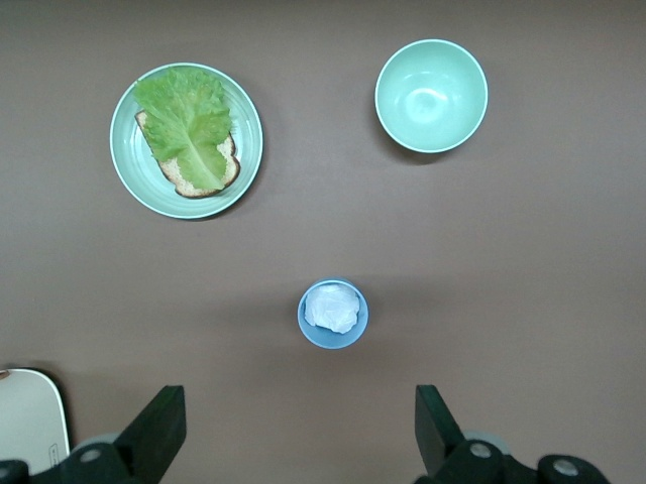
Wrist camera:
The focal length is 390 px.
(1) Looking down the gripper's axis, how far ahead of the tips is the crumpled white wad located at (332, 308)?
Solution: 32.0 centimeters ahead.
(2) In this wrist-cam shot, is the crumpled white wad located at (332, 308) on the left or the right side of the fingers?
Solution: It's right for the crumpled white wad located at (332, 308).
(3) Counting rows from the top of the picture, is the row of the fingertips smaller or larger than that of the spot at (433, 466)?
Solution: The row number is smaller for the fingertips.
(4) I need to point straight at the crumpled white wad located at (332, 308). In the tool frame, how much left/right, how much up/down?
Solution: The alignment correction needed for the crumpled white wad located at (332, 308) in the gripper frame is 1.8 centimeters to the right and 4.3 centimeters down.
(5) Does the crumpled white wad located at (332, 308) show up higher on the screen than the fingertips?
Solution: Yes.
